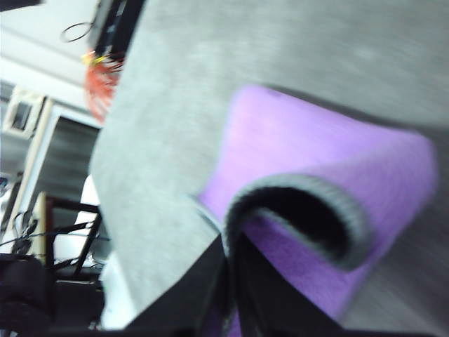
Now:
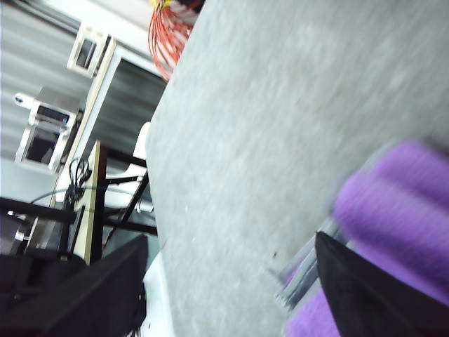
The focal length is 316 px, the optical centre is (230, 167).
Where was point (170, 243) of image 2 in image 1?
[121, 235]
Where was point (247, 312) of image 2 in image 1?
[182, 244]
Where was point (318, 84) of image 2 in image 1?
[211, 77]
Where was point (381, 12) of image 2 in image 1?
[239, 24]
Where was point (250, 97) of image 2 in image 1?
[171, 101]
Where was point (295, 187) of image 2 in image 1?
[204, 147]
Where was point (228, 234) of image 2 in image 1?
[165, 201]
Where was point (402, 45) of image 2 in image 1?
[250, 40]
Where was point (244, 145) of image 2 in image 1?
[170, 135]
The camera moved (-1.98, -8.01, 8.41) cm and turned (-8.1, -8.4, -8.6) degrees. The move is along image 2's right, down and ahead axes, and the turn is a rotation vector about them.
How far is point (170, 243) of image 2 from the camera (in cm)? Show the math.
In image 1: (121, 235)
Lens distortion: small
Without the rotation = (121, 235) rotated by (8.1, 8.4, 8.6) degrees = (167, 175)
Shift in y = 175 - 243 = -68 px
Pixels from centre = 175 - 167 = 8 px
Depth = (focal length × move down - pixels from centre × move ahead) / shift = (316 × (-8.01) - 8 × 8.41) / (-68) = (-2531.16 - 67.28) / (-68) = -2598.44 / (-68) = 38.2 cm
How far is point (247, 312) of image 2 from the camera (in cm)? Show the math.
In image 1: (182, 244)
Lens distortion: small
Without the rotation = (182, 244) rotated by (8.1, 8.4, 8.6) degrees = (222, 193)
Shift in y = 193 - 312 = -119 px
Pixels from centre = 193 - 167 = 26 px
Depth = (focal length × move down - pixels from centre × move ahead) / shift = (316 × (-8.01) - 26 × 8.41) / (-119) = (-2531.16 - 218.66) / (-119) = -2749.82 / (-119) = 23.1 cm
